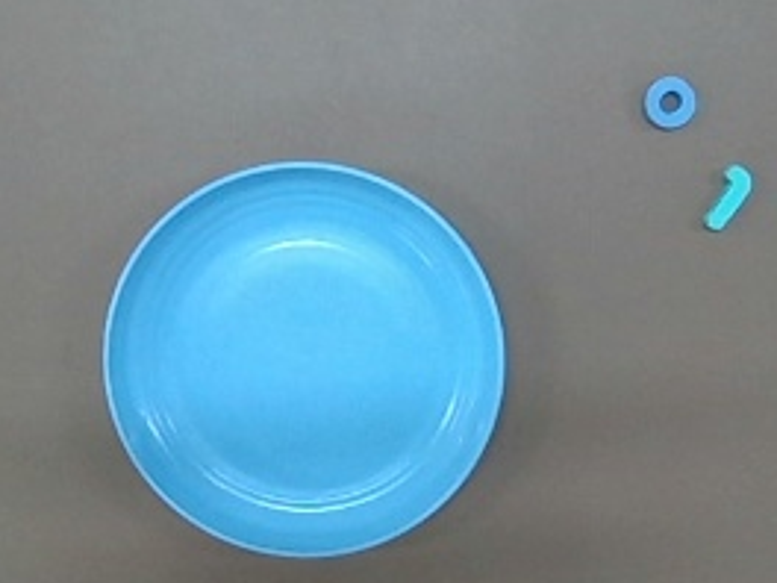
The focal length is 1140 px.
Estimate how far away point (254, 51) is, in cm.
56.5
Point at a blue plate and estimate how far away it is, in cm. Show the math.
Position in the image: (301, 337)
Endpoints: (104, 359), (501, 359)
Apparent size = 501 - 104 = 397 px
Physical size ≈ 19.7 cm
Distance = focal length · physical size / apparent size = 1140 · 19.7 / 397 = 56.6 cm
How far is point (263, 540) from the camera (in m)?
0.577
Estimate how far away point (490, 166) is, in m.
0.573
